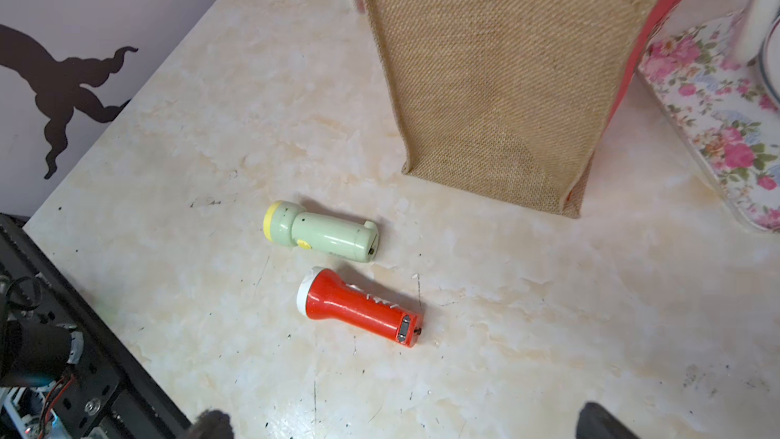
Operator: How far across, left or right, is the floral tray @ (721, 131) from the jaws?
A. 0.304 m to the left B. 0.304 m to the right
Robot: B
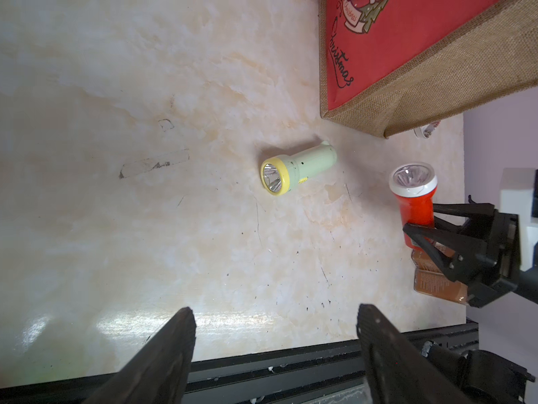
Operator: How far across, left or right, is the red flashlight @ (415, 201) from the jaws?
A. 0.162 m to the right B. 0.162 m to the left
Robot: A
